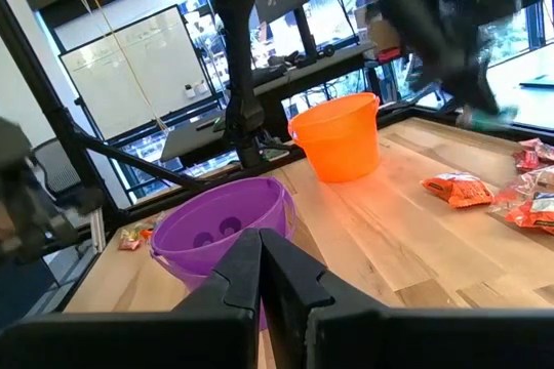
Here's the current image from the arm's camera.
The orange bucket at column 331, row 129 vs. the orange-wrapped candy at column 457, row 188 — which is nearer the gripper? Format: JSON -> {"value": "orange-wrapped candy"}
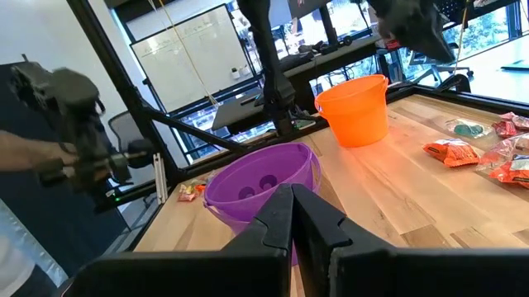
The purple bucket at column 241, row 188 vs. the orange bucket at column 350, row 104 — which is nearer the gripper? Format: JSON -> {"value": "purple bucket"}
